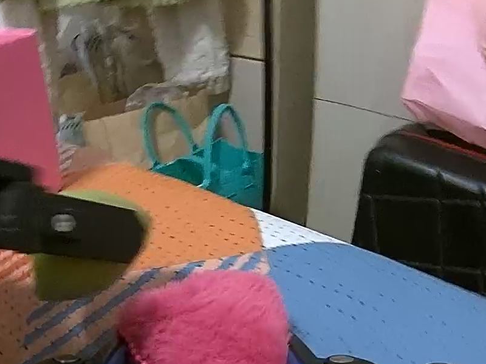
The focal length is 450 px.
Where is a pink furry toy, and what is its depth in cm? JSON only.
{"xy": [209, 347], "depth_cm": 12.2}
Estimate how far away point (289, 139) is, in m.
1.109
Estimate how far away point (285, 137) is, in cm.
112.5
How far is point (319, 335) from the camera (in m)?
0.184
